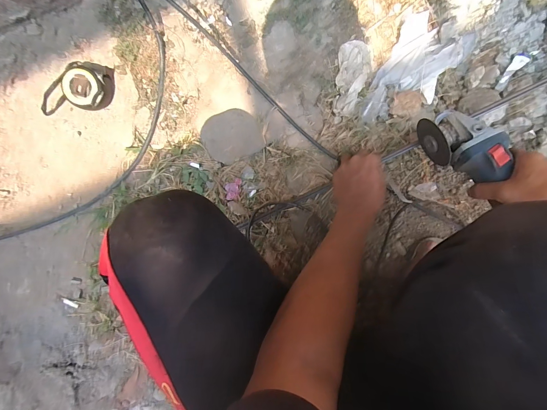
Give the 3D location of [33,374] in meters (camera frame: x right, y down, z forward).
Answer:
(-0.475, 0.336, 0.563)

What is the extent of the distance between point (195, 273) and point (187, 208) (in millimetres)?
62

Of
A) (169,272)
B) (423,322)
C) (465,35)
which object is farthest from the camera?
(465,35)

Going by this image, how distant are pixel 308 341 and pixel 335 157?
364mm

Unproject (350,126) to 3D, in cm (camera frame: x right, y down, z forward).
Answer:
(15.0, -15.2, 55.1)

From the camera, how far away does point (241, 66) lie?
1.679 ft

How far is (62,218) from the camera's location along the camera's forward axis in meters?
0.55

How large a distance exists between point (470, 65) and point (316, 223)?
0.43 metres

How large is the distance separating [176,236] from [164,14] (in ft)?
1.48

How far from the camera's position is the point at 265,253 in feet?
1.88

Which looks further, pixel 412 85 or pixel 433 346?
pixel 412 85

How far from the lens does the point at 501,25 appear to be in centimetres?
52.0

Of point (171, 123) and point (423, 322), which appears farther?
point (171, 123)

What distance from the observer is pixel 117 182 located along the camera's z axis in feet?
1.79

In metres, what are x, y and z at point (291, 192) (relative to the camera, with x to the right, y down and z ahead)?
(0.036, -0.024, 0.562)

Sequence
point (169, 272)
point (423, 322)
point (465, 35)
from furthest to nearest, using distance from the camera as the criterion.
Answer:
point (465, 35) > point (423, 322) > point (169, 272)

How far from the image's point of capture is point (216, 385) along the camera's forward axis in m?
0.29

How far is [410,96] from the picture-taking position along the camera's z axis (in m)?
0.52

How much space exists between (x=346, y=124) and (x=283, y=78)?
14.9 cm

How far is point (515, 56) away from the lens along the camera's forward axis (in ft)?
1.77

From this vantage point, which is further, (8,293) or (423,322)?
(8,293)

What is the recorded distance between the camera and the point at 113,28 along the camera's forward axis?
49.1cm

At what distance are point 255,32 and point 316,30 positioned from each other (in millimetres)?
110
